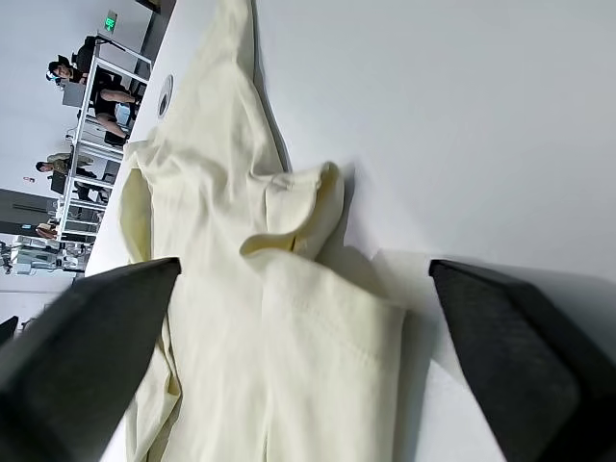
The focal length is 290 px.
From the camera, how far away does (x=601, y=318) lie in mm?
76

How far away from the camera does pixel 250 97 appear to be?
217mm

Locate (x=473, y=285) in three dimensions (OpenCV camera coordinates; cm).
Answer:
(4.0, 0.9, 7.2)

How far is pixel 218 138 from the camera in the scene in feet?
0.821

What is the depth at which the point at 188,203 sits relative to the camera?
0.914 feet

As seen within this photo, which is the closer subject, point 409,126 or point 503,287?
point 503,287

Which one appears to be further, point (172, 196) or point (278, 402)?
point (172, 196)

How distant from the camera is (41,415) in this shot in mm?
50

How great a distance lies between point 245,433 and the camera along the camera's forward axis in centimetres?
16.3

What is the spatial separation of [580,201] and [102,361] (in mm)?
129

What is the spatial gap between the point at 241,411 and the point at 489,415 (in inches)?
5.59

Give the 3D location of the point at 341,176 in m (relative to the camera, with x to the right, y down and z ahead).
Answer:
(0.016, -0.034, 0.142)

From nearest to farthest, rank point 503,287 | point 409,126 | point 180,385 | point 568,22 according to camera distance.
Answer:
point 503,287
point 568,22
point 409,126
point 180,385

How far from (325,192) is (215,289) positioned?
12.5 centimetres

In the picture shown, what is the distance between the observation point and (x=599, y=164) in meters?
0.080

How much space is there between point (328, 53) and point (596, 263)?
163 mm

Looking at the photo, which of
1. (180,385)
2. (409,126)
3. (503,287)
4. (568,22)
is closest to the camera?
(503,287)

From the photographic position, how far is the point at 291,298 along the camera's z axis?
13.1 centimetres

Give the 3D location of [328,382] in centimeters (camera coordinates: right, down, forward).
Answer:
(0.8, 5.3, 11.5)

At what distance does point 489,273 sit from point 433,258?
3.4 centimetres

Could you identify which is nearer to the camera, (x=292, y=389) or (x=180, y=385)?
(x=292, y=389)

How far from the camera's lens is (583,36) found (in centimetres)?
8.5

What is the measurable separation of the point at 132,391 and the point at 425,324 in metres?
0.092
